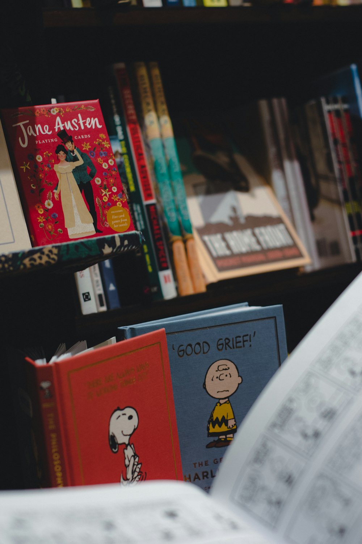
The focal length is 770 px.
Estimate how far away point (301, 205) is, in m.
0.821
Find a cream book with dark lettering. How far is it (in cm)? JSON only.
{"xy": [232, 207], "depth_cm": 79.4}
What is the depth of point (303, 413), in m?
0.504
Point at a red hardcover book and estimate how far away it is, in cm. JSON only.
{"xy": [103, 415], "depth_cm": 54.6}
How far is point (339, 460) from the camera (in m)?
0.486
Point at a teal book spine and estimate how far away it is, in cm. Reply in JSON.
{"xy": [162, 179], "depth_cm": 73.4}
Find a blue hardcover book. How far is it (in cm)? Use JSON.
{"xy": [218, 378], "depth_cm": 64.2}
